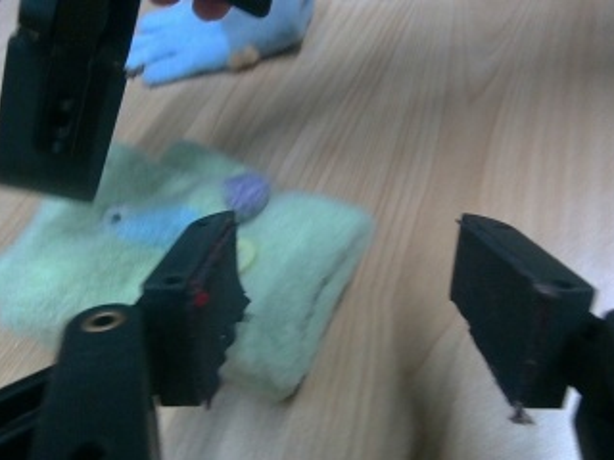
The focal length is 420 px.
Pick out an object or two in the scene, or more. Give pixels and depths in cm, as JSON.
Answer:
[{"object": "glove", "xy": [219, 41], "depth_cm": 24.5}]

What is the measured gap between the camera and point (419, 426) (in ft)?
0.386

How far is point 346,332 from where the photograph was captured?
0.139m

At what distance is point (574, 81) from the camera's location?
0.179 m

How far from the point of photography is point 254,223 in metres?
0.166

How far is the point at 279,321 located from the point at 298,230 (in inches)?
1.46

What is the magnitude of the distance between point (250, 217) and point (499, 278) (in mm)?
105

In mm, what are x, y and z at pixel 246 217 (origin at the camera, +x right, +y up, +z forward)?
(-24, 5, 167)

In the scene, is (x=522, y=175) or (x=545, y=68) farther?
(x=545, y=68)

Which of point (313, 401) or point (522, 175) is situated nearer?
point (313, 401)

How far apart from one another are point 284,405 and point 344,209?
2.93 inches

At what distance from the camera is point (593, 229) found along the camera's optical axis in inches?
5.50

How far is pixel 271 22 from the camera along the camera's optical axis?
23.4cm

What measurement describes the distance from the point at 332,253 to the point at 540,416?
78 millimetres

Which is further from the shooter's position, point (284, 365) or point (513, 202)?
point (513, 202)

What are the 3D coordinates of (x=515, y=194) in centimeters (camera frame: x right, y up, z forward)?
(7.7, 1.3, 15.4)

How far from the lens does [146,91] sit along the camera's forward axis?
0.828 feet

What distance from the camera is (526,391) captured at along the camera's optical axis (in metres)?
0.077
